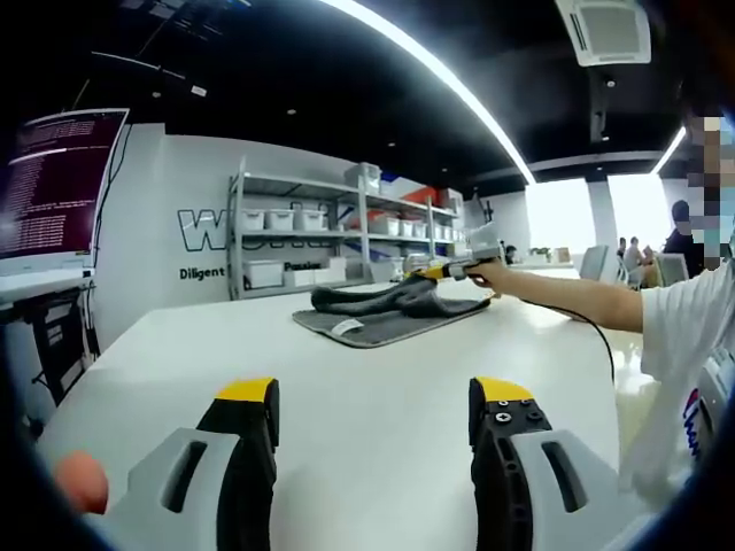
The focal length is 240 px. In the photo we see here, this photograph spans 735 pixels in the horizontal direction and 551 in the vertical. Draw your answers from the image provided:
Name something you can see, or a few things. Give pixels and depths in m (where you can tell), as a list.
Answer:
- grey towel (385, 319): 0.465 m
- monitor (57, 184)
- white table (345, 436): 0.143 m

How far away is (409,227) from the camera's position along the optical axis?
3638 mm

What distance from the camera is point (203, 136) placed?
2.06 m

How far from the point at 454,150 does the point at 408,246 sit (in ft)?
6.52

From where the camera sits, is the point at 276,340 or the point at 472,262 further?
the point at 472,262

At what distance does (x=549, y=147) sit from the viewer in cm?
335.0

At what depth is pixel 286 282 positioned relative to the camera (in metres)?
2.49

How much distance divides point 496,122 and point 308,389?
337.3cm

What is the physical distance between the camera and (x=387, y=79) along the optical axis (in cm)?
201.0

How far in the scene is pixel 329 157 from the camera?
343.1cm

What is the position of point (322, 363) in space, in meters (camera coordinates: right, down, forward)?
(-0.062, 0.111, 0.287)

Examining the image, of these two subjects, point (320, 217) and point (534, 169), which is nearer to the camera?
point (320, 217)

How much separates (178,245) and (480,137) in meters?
4.55

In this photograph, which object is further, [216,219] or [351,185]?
[351,185]

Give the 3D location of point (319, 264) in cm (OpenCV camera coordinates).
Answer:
(-70.3, -13.7, 324.2)

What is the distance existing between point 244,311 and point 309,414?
0.63 m

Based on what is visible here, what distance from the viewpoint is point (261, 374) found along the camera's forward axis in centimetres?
24.5

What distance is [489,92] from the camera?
2.21 metres
